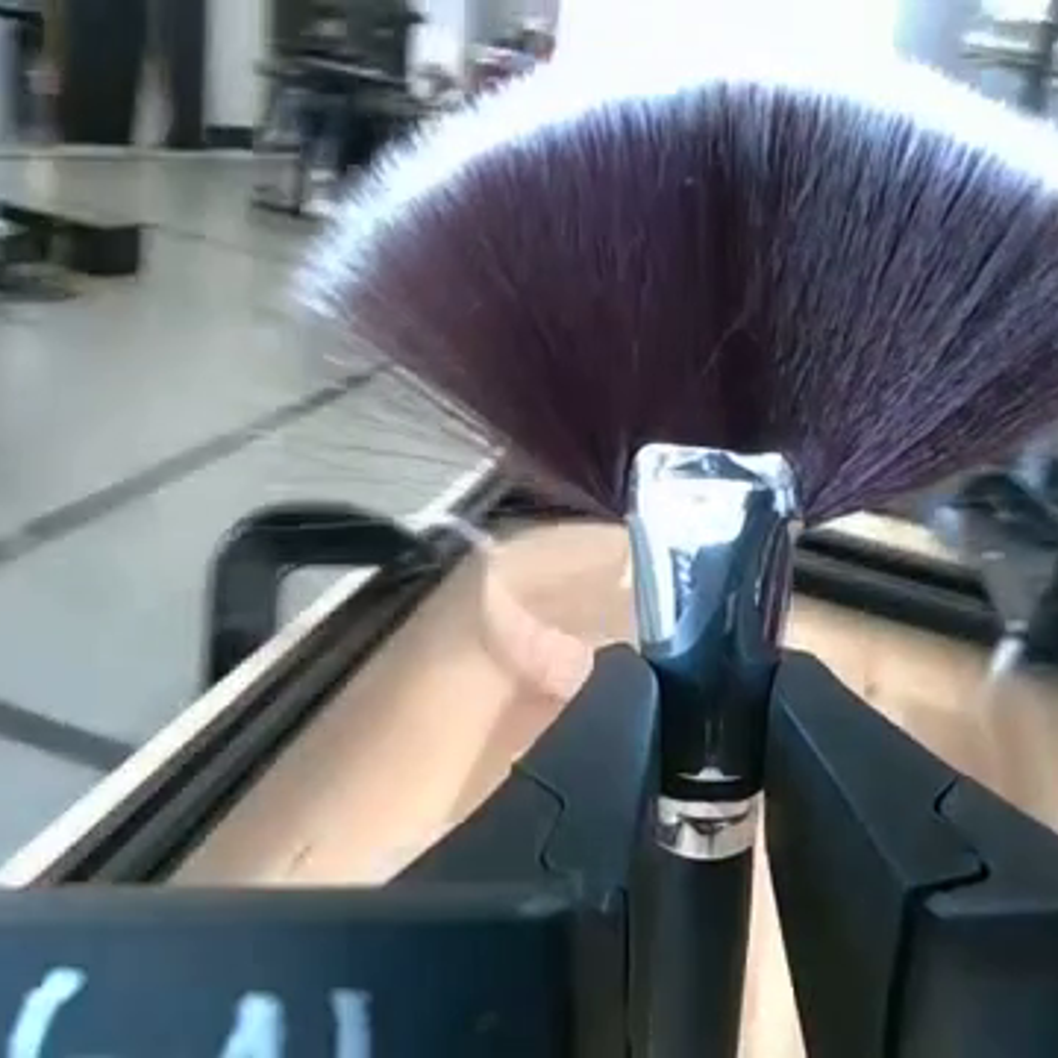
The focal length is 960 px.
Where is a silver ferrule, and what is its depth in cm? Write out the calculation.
Position in the image: (709, 498)
Edges: (714, 451), (714, 800)
Size in pixels = 800 − 451 = 349 px
Actual size ≈ 3.6 cm
Depth = focal length × actual size / size in pixels = 960 × 3.6 / 349 = 9.9 cm
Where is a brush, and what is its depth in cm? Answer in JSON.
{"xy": [762, 277], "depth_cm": 10.1}
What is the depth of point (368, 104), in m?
4.678
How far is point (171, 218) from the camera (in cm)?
467.1
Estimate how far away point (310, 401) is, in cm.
316.4
